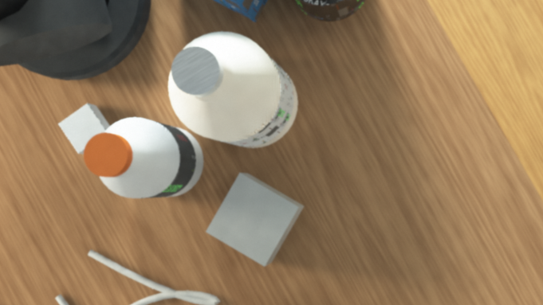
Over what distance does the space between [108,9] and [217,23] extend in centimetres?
9.3

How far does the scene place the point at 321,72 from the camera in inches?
42.05

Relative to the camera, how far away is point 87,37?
3.171ft

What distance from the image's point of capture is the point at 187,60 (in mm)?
775

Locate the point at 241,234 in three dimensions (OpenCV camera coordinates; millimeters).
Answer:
(-24, 66, 1016)

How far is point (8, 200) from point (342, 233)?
11.35 inches

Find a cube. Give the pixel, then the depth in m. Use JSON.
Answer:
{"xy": [254, 219], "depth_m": 1.015}

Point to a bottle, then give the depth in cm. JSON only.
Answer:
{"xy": [232, 91], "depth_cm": 83.6}

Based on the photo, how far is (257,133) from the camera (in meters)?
0.92

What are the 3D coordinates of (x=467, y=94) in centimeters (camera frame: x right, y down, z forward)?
(16.3, -4.8, 105.5)

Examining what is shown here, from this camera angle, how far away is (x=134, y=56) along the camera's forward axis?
3.559ft

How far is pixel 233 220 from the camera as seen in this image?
1.02m

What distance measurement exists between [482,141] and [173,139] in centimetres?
26.7

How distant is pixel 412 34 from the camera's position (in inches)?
41.77

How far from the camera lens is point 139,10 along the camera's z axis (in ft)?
3.45
